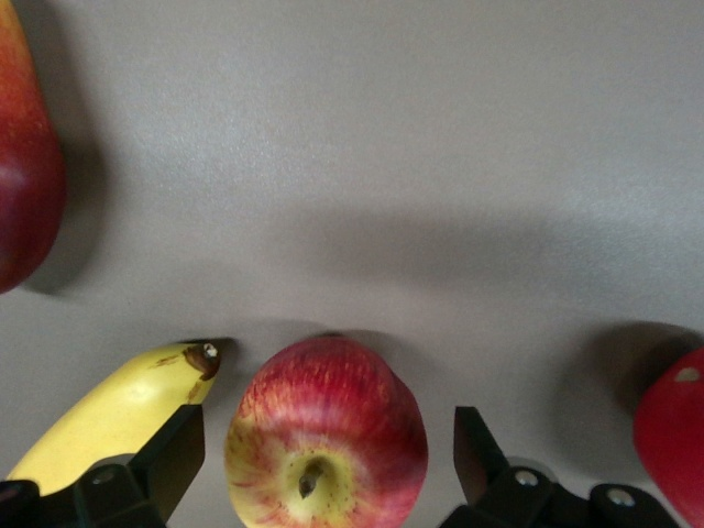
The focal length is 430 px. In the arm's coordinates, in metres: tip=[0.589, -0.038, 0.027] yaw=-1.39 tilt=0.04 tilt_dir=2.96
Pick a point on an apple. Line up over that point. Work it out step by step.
Apple: pixel (326, 444)
Where the gripper would land: (328, 429)
Gap right in the image ≈ 0.002 m
Gap up in the image ≈ 0.011 m (as if seen from straight overhead; perspective puts the point's pixel below the landing spot)
Image right, in the arm's axes = (cos(yaw), sin(yaw)) = (cos(-1.39), sin(-1.39)) = (0.180, -0.984)
Image up, in the arm's axes = (-sin(yaw), cos(yaw)) = (0.984, 0.180)
Move = gap right × image right + gap up × image up = 0.002 × (0.180, -0.984) + 0.011 × (0.984, 0.180) = (0.011, 0.000) m
Target = tip + move = (0.589, -0.038) + (0.011, 0.000) = (0.600, -0.038) m
Length of the move = √(0.011² + 0.000²) = 0.011 m
Lined up before the move (within 0.02 m)? 0.011 < 0.02, so yes
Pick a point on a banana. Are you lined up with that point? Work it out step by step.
Banana: pixel (113, 420)
Where the gripper would land: (328, 429)
Gap right in the image ≈ -0.085 m
Gap up in the image ≈ 0.004 m
Image right, in the arm's axes = (cos(yaw), sin(yaw)) = (cos(-1.39), sin(-1.39)) = (0.180, -0.984)
Image up, in the arm's axes = (-sin(yaw), cos(yaw)) = (0.984, 0.180)
Move = gap right × image right + gap up × image up = -0.085 × (0.180, -0.984) + 0.004 × (0.984, 0.180) = (-0.011, 0.084) m
Target = tip + move = (0.589, -0.038) + (-0.011, 0.084) = (0.578, 0.046) m
Length of the move = √((-0.011)² + 0.084²) = 0.085 m
Lined up (within 0.02 m)? 0.085 ≥ 0.02, so no
